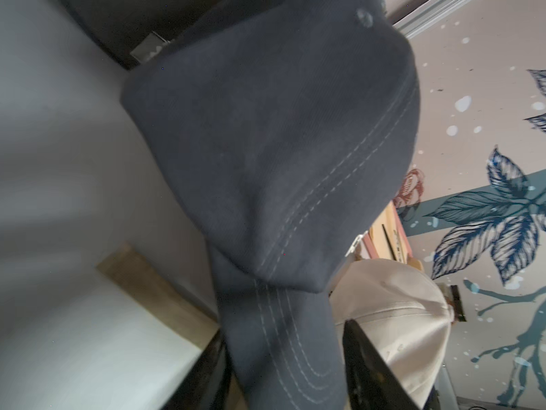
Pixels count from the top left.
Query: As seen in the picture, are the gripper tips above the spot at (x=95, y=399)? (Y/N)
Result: Y.
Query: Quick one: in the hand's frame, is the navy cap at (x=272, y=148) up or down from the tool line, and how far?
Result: Shift 7.0cm up.
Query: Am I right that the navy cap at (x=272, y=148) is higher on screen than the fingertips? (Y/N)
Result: Y.
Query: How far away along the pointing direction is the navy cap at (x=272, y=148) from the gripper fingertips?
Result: Close to 0.7cm.
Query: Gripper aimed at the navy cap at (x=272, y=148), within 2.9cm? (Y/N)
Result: N
